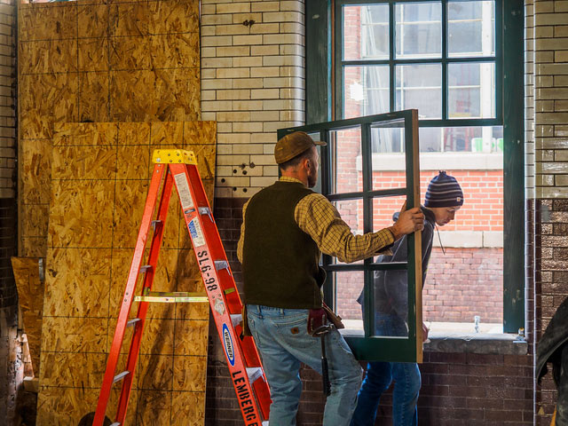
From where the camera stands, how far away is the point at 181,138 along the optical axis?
179 inches

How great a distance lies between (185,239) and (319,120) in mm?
1350

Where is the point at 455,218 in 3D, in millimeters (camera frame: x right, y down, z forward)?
(1471, 49, 5297)

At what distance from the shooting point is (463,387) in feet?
14.6

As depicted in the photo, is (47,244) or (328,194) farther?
(47,244)

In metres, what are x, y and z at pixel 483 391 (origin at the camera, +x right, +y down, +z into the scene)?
(1.43, 1.28, 4.44)

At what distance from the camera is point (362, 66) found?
4742 millimetres

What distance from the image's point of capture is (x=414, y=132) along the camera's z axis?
3.46 m

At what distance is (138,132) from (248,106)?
2.77 feet

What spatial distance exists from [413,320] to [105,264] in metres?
2.31

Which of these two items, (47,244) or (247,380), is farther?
(47,244)

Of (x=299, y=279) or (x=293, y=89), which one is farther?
(x=293, y=89)

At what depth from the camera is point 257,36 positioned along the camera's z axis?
4.63 metres

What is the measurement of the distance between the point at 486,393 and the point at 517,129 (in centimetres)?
192

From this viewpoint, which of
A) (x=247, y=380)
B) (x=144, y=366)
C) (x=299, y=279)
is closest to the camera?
(x=299, y=279)

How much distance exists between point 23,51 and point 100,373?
262cm

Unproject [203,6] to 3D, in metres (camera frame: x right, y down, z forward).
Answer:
(-0.61, -1.57, 4.70)

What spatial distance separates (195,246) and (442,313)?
7.93 feet

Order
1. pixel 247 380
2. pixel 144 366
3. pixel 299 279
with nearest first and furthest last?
pixel 299 279
pixel 247 380
pixel 144 366

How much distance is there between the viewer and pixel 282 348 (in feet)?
10.6

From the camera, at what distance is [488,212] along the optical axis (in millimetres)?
4953

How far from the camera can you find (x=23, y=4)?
4961 mm

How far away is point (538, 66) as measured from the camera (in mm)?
4281
